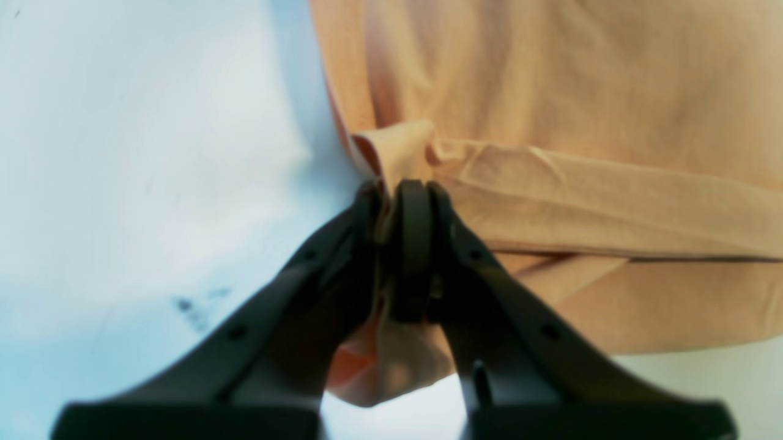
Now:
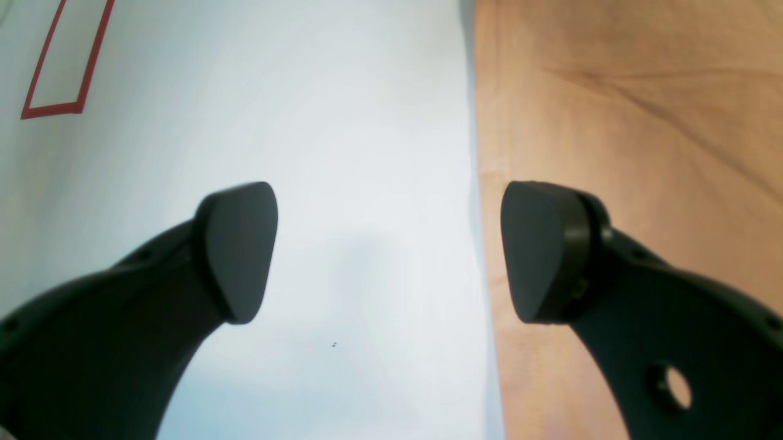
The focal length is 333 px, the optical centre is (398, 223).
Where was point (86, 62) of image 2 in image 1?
out of view
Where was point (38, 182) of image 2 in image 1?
out of view
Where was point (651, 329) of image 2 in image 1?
on the gripper
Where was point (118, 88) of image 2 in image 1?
out of view
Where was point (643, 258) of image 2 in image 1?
on the gripper
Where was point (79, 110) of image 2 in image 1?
out of view
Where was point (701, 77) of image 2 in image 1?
out of view
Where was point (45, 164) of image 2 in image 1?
out of view
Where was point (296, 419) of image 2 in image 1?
out of view
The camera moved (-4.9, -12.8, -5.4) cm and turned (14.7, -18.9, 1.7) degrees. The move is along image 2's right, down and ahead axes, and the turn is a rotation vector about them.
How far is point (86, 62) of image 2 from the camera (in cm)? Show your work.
Same point in image 1: out of view, so can't triangulate
Depth by eye: about 28.5 cm
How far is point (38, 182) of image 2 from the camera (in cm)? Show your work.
Same point in image 1: out of view, so can't triangulate
Depth by eye: about 26.8 cm
